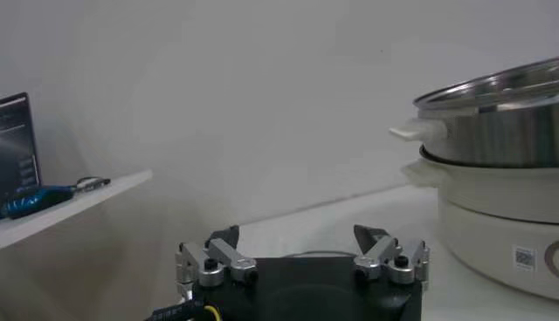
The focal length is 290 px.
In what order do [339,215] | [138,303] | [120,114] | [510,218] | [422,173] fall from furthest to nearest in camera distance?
[138,303] > [120,114] > [339,215] > [422,173] > [510,218]

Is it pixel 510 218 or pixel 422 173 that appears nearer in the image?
pixel 510 218

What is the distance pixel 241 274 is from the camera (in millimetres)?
157

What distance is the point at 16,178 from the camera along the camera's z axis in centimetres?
65.4

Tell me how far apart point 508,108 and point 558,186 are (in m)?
0.078

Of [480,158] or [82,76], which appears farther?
[82,76]

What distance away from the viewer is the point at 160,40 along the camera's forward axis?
695mm

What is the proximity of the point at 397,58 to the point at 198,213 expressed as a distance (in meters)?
0.628

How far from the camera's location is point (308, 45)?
0.665 metres

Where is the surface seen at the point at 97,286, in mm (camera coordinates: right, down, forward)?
(-555, 369, 869)

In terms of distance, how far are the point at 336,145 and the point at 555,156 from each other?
47.9 centimetres

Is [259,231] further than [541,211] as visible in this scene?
Yes

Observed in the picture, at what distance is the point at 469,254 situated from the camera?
0.340 m

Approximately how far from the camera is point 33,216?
1.293 feet

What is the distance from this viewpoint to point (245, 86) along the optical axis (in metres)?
0.699

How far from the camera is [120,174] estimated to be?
2.564 feet

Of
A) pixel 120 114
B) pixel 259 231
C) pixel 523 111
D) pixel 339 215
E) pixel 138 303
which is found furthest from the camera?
pixel 138 303

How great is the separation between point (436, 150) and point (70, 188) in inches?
22.60

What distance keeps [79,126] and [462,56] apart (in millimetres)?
960

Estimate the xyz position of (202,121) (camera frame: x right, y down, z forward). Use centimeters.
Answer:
(-19.6, -11.0, 72.7)

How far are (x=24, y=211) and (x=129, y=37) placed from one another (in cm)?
47.6

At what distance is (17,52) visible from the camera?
2.408ft

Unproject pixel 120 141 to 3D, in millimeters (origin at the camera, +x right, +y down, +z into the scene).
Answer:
(-421, -62, 761)
